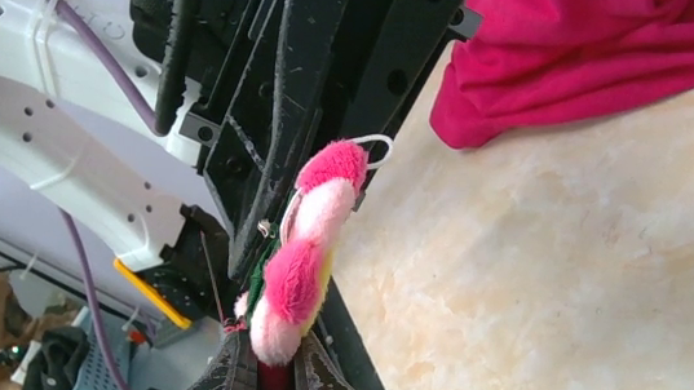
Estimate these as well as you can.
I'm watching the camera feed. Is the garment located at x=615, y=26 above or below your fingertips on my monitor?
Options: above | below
above
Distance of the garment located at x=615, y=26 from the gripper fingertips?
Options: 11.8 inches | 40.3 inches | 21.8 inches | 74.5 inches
11.8 inches
